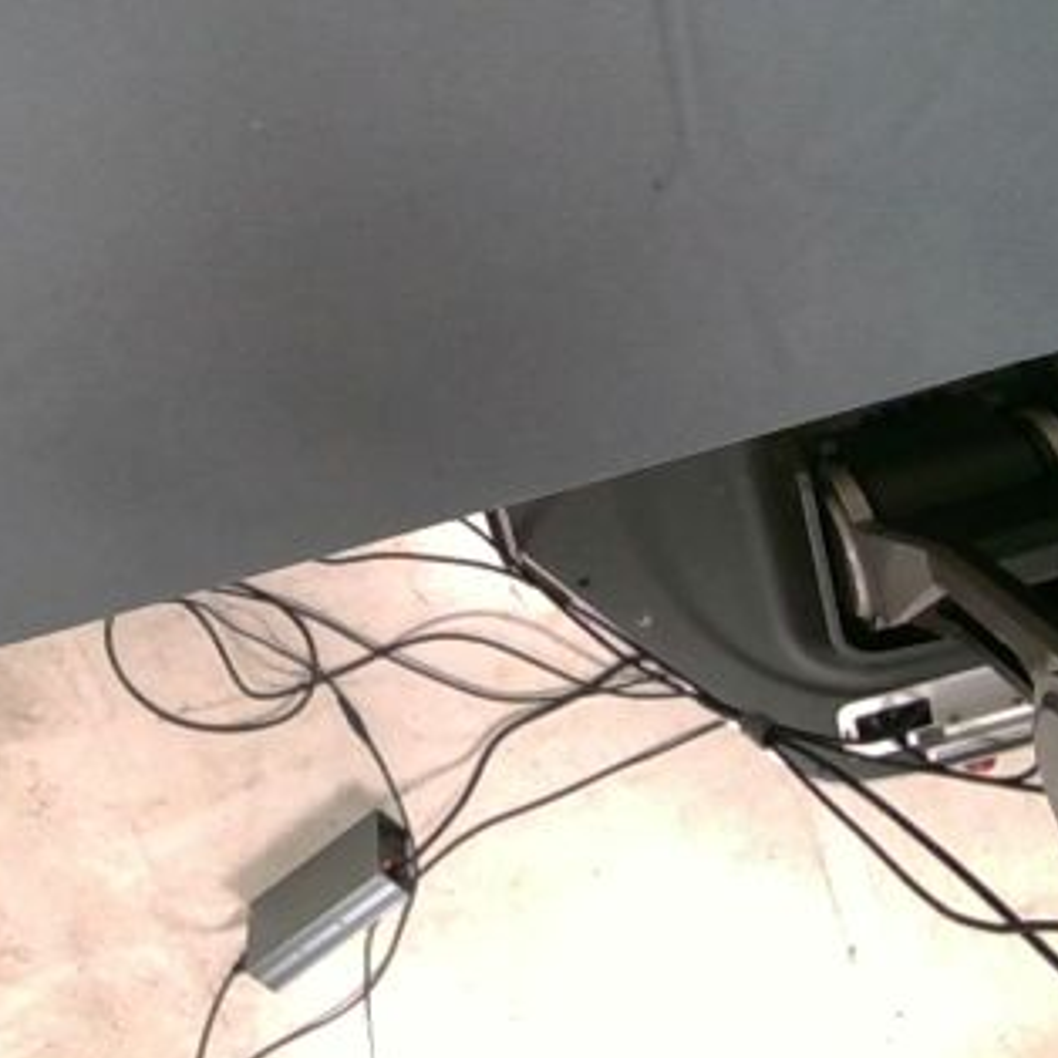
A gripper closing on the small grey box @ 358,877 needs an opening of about 0.10 m.
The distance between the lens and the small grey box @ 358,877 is 1.60 m.
